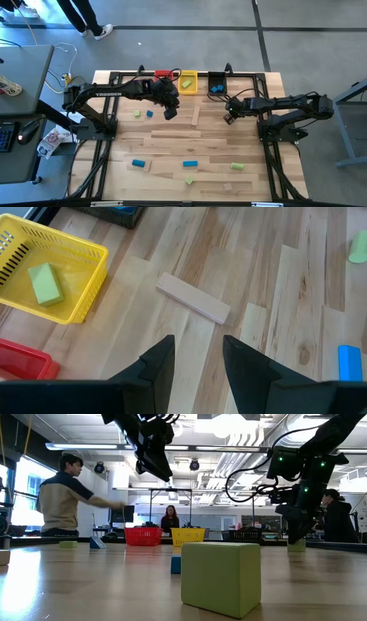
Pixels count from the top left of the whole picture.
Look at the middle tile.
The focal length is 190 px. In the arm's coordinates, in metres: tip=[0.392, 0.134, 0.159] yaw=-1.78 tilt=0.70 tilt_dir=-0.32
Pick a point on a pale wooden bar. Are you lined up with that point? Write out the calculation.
Pale wooden bar: at (194, 306)
Going straight down, the gripper lands at: (181, 365)
Gap right in the picture ≈ 0.018 m
Gap up in the picture ≈ 0.088 m
Picture right, in the arm's axes = (cos(yaw), sin(yaw)) = (cos(-1.78), sin(-1.78)) = (-0.208, -0.978)
Picture up, in the arm's axes = (-sin(yaw), cos(yaw)) = (0.978, -0.208)
Move = gap right × picture right + gap up × picture up = 0.018 × (-0.208, -0.978) + 0.088 × (0.978, -0.208) = (0.082, -0.036) m
New position = tip + move = (0.392, 0.134) + (0.082, -0.036) = (0.474, 0.098) m
Length of the move = √(0.082² + (-0.036)²) = 0.090 m
Lined up (within 0.02 m)? 0.090 ≥ 0.02, so no
